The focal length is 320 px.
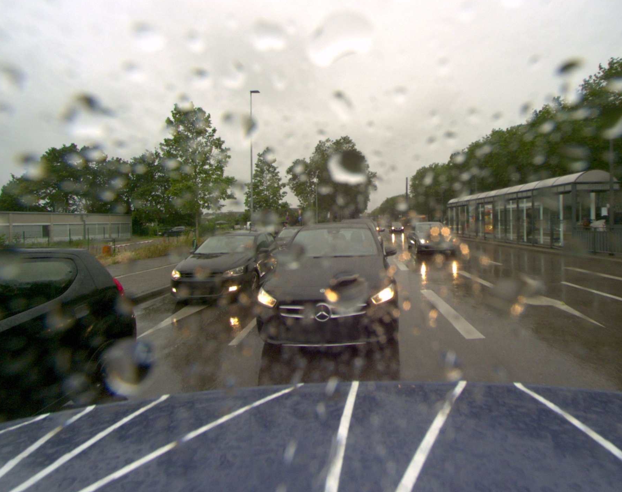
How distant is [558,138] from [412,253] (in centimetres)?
2829

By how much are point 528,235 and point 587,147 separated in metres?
23.7

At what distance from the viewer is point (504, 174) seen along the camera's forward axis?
46.5 m

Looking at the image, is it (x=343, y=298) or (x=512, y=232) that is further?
(x=512, y=232)

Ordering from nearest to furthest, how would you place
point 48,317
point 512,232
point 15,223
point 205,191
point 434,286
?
point 48,317 < point 434,286 < point 512,232 < point 205,191 < point 15,223

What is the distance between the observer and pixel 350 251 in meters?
6.45

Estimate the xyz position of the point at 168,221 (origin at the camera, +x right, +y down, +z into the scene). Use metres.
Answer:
(-25.42, -4.79, 62.78)

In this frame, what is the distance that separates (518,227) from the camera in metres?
14.7

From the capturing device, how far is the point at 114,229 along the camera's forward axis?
56.7 meters

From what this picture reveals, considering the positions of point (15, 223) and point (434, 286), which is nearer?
point (434, 286)

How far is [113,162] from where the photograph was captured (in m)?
65.6

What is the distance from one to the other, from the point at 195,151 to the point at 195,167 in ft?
3.92

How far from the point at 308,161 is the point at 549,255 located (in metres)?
61.2

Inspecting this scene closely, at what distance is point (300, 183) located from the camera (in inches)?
2387

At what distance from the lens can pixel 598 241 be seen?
377 inches

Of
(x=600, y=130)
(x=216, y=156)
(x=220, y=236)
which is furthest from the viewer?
(x=600, y=130)

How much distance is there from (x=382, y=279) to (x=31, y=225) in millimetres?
52231

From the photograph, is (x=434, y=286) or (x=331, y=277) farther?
(x=434, y=286)

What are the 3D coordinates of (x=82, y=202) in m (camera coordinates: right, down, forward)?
(-42.18, -8.54, 66.49)

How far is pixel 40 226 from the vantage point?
4469cm

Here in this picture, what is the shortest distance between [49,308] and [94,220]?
57.9 meters

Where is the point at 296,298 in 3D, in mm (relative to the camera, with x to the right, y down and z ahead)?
(-118, 559, 3518)

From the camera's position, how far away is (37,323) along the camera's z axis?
10.1 ft
